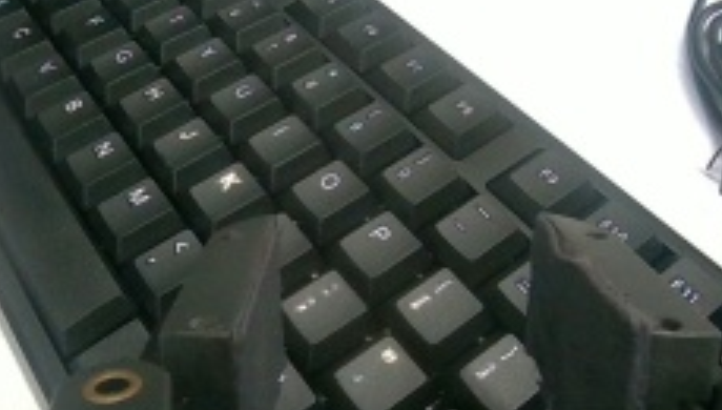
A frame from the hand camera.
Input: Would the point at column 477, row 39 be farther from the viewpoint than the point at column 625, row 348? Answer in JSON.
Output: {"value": true}
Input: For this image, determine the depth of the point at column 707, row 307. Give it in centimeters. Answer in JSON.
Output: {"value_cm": 13.6}
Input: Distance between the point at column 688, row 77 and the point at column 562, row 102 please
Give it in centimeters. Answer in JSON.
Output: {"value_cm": 4.2}
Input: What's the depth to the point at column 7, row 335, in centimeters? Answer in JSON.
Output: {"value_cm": 15.8}
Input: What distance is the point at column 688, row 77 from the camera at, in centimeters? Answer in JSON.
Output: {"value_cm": 21.1}
